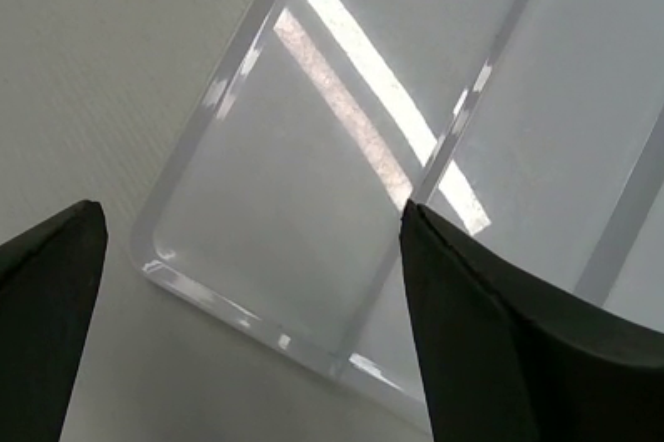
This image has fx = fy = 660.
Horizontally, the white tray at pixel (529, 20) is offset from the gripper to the right.
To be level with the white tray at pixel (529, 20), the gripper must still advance 0.153 m.
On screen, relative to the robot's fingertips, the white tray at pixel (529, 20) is higher.
